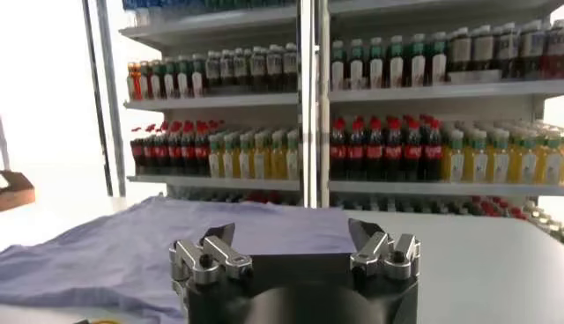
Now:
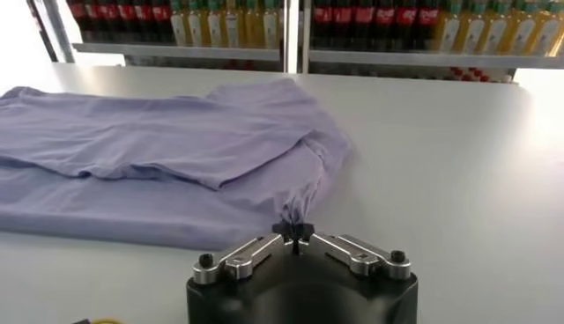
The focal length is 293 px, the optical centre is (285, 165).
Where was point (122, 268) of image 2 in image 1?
out of view
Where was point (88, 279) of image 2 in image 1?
out of view
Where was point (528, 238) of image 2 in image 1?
out of view
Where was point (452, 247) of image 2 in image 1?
out of view
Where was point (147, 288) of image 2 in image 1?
out of view
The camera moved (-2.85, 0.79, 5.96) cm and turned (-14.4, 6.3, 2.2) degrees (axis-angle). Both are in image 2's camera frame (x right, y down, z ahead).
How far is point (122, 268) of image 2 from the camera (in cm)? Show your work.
In image 1: out of view, so can't triangulate
Depth by eye ≈ 23.0 cm
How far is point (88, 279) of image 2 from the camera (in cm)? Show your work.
In image 1: out of view, so can't triangulate
Depth by eye ≈ 22.0 cm
